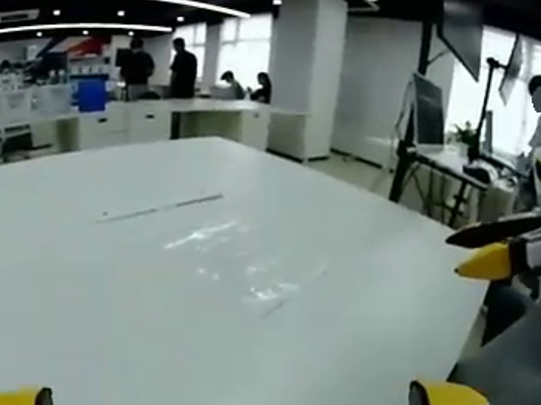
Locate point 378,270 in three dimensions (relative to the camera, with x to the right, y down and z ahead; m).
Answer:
(0.188, 0.111, 0.533)

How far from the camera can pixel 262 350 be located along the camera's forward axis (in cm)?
32.7

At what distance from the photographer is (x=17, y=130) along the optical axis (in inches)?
128.94

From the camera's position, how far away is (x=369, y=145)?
5.14 m

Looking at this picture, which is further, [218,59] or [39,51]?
[218,59]

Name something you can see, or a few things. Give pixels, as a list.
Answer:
- clear resealable bag [239,262]

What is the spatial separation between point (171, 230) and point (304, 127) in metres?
4.34

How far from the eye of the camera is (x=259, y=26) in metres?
5.71

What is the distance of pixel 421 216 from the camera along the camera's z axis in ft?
2.78

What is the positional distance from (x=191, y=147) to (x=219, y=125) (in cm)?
236.8

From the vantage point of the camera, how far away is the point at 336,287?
18.39 inches

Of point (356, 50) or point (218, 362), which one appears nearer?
point (218, 362)

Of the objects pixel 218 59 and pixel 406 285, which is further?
pixel 218 59

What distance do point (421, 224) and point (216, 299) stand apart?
604 millimetres

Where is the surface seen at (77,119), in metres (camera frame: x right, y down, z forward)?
(-1.414, -0.670, 2.099)

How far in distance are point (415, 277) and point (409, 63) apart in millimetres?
4956

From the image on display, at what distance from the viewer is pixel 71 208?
586mm

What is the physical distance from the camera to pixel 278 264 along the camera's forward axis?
0.51 meters
